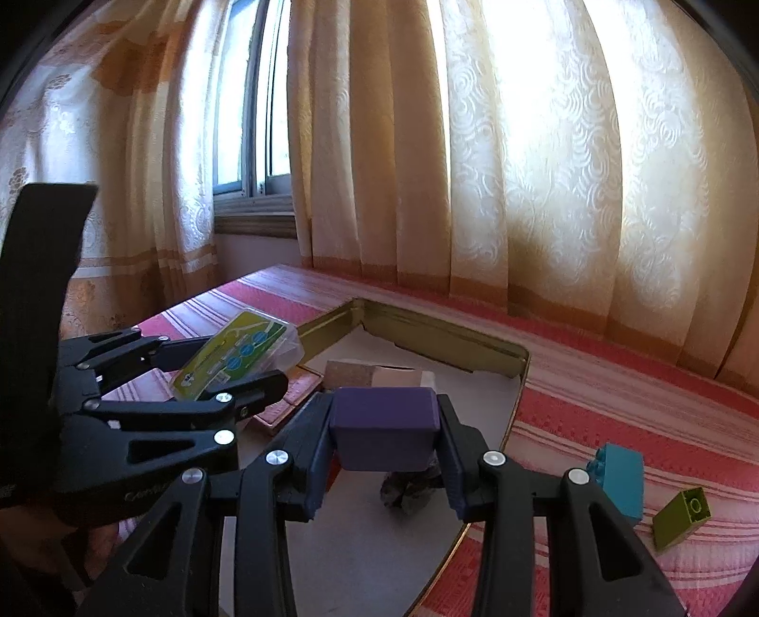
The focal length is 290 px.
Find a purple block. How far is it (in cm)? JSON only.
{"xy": [383, 429], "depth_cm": 9.4}
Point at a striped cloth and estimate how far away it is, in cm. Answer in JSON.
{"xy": [591, 393], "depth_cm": 25.1}
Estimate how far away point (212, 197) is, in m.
0.741
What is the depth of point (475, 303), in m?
0.437
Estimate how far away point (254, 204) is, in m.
0.750
